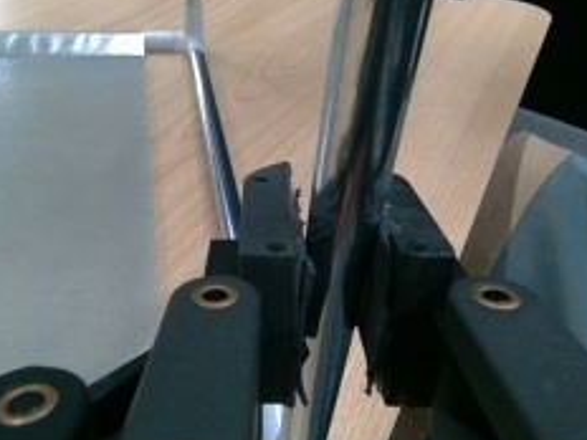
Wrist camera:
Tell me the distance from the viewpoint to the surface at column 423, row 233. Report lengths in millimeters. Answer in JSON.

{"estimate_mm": 85}

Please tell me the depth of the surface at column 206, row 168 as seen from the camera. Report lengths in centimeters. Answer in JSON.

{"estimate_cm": 23.6}

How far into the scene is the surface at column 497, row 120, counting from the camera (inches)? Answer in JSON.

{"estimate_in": 11.9}

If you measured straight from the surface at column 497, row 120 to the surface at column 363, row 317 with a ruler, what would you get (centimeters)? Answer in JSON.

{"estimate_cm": 24.2}

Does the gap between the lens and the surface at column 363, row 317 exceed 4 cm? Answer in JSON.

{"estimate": true}

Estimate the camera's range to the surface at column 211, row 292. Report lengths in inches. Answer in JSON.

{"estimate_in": 3.0}

